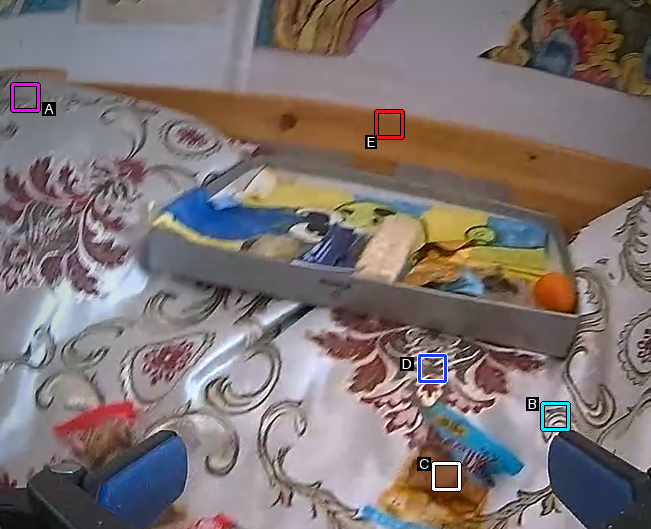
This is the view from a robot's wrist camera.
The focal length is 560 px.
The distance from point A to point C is 57.3 centimeters.
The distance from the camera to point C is 31.2 centimeters.
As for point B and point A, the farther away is point A.
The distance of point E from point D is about 34.6 centimeters.
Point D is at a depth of 37.3 centimeters.
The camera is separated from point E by 62.9 centimeters.
